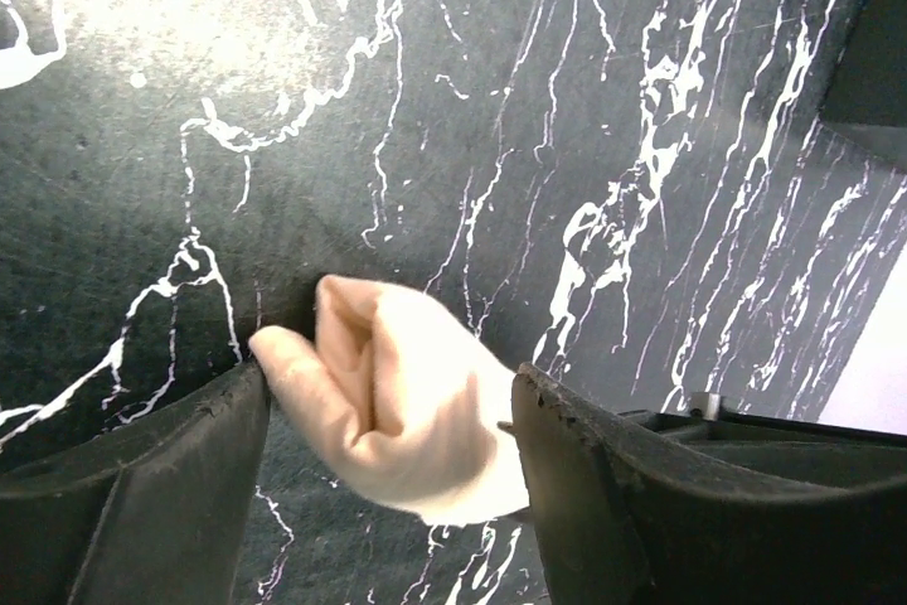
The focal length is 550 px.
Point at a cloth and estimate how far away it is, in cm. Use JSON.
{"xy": [389, 391], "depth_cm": 13.2}
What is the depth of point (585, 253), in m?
0.221
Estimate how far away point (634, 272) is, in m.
0.250
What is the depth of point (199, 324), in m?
0.136
